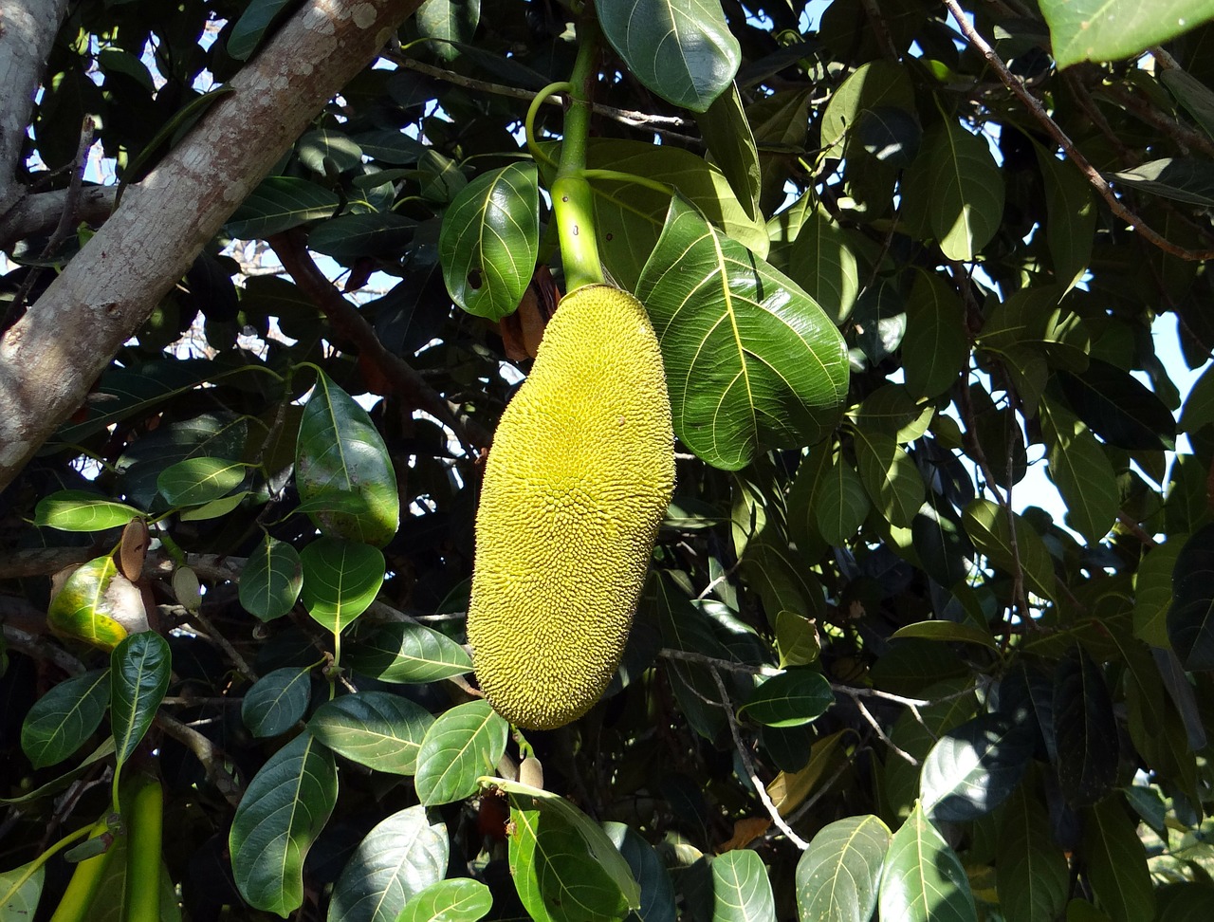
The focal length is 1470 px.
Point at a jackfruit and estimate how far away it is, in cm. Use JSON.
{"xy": [569, 510], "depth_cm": 95.4}
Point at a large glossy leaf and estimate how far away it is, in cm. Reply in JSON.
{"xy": [738, 346], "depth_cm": 104.9}
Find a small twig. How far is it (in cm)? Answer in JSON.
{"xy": [750, 765], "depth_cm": 131.0}
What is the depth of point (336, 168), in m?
1.554
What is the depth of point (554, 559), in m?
0.955
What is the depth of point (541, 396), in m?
0.986
